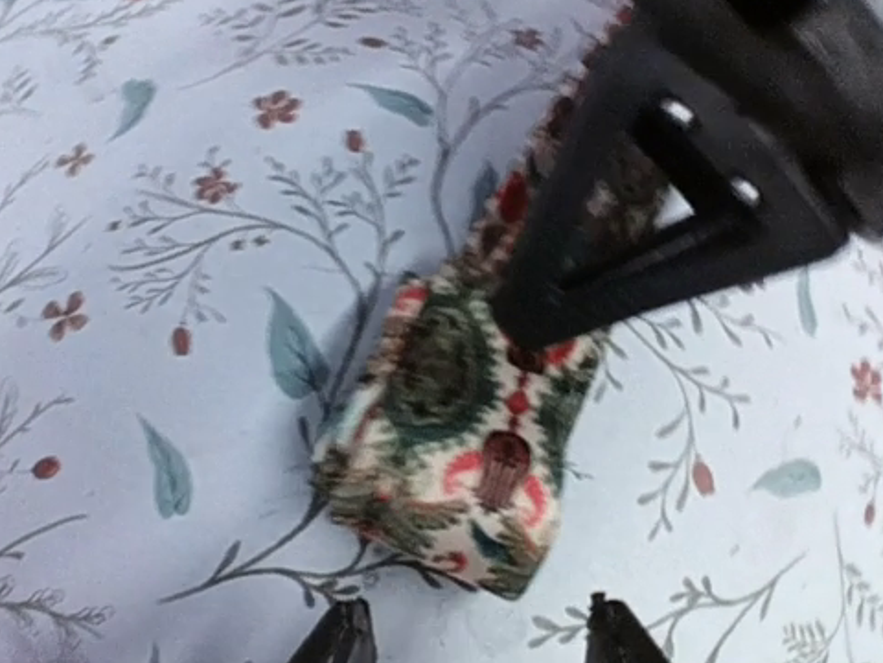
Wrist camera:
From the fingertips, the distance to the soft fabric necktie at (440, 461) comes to 4 cm.
